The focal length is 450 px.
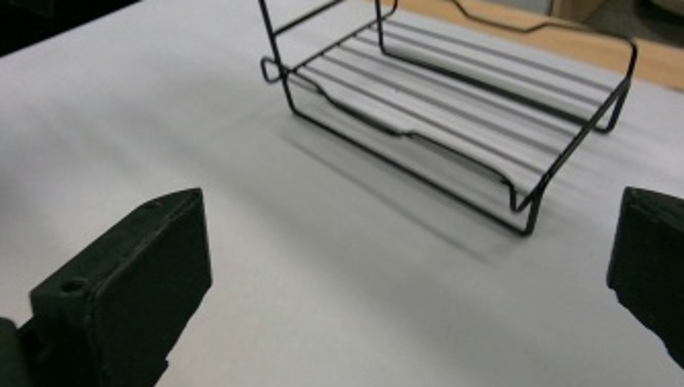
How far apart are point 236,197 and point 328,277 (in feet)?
0.293

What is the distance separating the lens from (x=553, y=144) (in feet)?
0.915

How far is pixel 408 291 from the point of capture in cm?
22.3

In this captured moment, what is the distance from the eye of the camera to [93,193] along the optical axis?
1.024 ft

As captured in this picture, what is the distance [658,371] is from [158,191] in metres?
0.292

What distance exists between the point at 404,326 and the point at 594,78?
24.4 cm

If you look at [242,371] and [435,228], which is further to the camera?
[435,228]

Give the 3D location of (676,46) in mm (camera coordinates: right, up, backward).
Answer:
(1073, 472, -1337)

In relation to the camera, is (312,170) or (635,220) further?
(312,170)

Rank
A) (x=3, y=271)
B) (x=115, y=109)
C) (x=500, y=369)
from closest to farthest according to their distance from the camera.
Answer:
(x=500, y=369)
(x=3, y=271)
(x=115, y=109)

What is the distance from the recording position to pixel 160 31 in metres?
0.484

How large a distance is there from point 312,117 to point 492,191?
0.146 metres

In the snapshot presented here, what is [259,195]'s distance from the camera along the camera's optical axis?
287 mm

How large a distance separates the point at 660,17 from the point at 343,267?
1786mm

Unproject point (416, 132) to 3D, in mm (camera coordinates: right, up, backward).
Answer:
(51, 42, -299)

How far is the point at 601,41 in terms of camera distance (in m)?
0.384

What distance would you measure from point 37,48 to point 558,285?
560 mm

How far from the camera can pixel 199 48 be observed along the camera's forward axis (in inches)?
17.53

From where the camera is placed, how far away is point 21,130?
1.256ft

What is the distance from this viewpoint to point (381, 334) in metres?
0.209

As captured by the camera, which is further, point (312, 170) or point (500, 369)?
point (312, 170)

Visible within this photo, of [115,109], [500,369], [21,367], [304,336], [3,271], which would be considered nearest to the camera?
[21,367]

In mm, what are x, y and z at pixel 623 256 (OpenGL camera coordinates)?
(58, -13, -88)
